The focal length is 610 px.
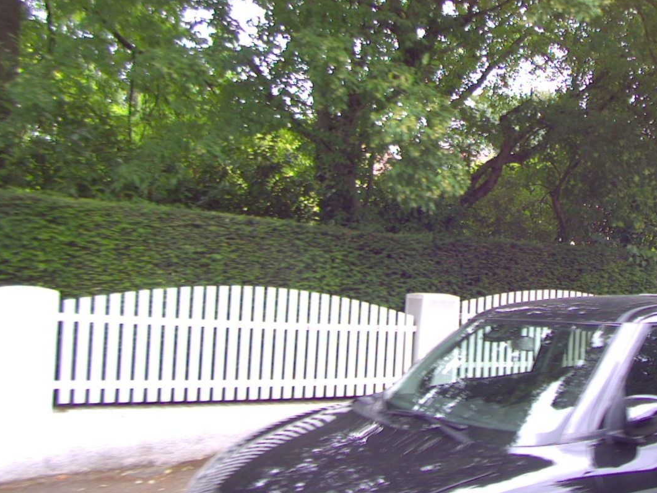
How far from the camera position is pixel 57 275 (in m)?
5.23

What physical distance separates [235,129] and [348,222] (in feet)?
7.70

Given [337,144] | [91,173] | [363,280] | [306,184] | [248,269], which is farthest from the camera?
[306,184]

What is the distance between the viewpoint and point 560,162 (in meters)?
9.61

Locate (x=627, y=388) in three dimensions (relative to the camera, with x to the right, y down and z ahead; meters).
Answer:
(2.03, 0.93, 3.87)

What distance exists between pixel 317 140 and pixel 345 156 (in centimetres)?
50

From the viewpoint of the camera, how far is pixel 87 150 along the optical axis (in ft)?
24.0

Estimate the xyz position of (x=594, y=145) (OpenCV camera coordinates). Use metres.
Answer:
(3.08, -1.14, 6.80)

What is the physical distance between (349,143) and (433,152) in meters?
2.37

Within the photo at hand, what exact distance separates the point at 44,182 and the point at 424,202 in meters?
4.35

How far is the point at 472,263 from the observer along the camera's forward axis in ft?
22.3

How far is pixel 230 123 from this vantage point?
6.20 meters

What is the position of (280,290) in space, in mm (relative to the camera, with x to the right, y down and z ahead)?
(-431, 397, 5775)

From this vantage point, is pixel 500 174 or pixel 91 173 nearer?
pixel 91 173

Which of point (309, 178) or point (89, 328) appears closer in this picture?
point (89, 328)

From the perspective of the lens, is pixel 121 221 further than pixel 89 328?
Yes

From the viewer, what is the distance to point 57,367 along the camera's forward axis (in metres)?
4.81

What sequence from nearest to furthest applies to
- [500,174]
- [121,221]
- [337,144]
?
[121,221]
[337,144]
[500,174]

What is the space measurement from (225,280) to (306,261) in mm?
809

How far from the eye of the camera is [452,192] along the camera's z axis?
5.40m

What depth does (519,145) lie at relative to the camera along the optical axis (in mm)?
8351

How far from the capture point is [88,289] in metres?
5.34

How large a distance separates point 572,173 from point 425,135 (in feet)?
19.4
